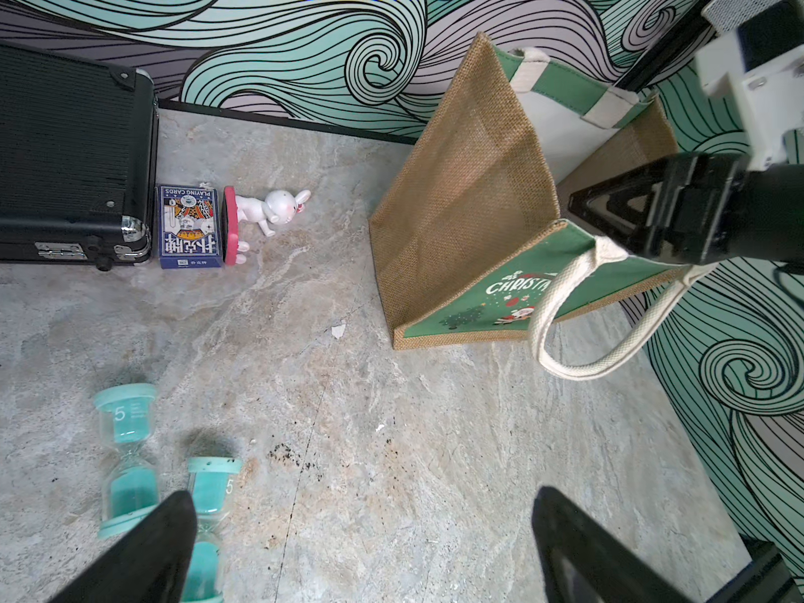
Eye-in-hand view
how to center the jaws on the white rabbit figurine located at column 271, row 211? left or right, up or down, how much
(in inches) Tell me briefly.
Adjust 4.2 inches left and 0.2 inches up.
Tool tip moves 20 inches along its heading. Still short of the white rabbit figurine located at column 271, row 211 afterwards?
No
